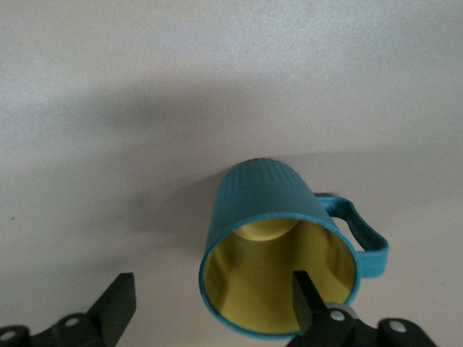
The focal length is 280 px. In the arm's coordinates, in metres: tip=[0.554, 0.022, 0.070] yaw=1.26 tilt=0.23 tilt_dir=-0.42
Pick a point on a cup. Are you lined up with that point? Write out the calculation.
Cup: pixel (283, 254)
Where the gripper would land: (214, 276)
Offset right in the picture ≈ 0.048 m
Offset up in the picture ≈ -0.023 m (measured parallel to the ground, though from here the point appears above the landing spot)
Picture right, in the arm's axes = (cos(yaw), sin(yaw)) = (cos(1.26), sin(1.26)) = (0.306, 0.952)
Picture up, in the arm's axes = (-sin(yaw), cos(yaw)) = (-0.952, 0.306)
Move = offset right * picture right + offset up * picture up = 0.048 * (0.306, 0.952) + (-0.023) * (-0.952, 0.306) = (0.037, 0.039) m
Goal = tip + move = (0.554, 0.022) + (0.037, 0.039) = (0.591, 0.061) m
Length of the move = sqrt(0.037^2 + 0.039^2) = 0.054 m
Lined up (within 0.02 m)? 0.054 >= 0.02, so no
